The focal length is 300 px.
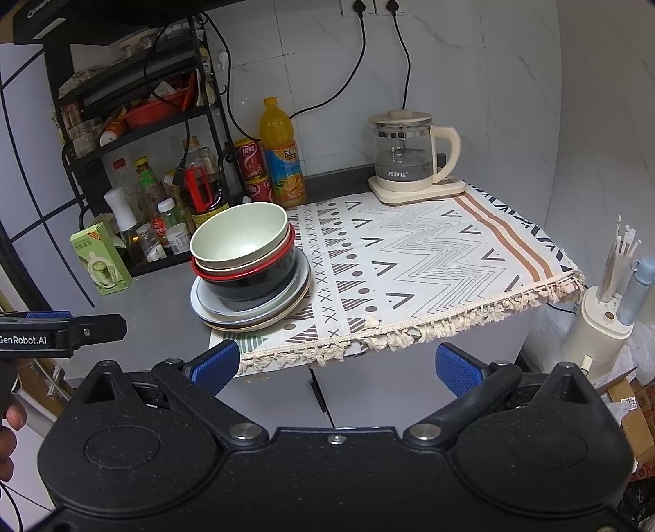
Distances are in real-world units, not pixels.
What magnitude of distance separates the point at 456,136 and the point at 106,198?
80.0cm

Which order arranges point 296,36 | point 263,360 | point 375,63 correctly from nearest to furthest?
point 263,360, point 296,36, point 375,63

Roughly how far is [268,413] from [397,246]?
40.9 centimetres

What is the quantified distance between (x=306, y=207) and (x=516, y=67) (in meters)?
0.82

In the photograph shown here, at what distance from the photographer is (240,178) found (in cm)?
74.9

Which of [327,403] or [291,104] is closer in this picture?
[327,403]

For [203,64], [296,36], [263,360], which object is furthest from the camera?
[296,36]

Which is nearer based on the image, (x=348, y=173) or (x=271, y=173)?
(x=271, y=173)

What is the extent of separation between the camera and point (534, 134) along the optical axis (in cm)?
84.4

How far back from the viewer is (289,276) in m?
0.45

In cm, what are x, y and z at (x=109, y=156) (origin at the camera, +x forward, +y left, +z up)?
(61.1, 61.4, 31.1)

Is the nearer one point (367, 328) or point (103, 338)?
point (103, 338)

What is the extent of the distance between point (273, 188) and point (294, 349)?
1.527 ft

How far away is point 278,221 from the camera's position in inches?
18.22

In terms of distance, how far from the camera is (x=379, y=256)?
543 millimetres

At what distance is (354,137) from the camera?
2.518ft

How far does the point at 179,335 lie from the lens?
459 mm

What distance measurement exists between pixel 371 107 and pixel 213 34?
1.496ft

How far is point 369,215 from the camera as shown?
0.67m

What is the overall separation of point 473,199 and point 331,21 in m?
0.57

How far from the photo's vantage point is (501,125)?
2.656ft

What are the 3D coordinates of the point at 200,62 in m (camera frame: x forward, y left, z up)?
(0.462, 0.274, 0.419)

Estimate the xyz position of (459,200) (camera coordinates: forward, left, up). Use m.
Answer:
(0.671, -0.291, 0.168)
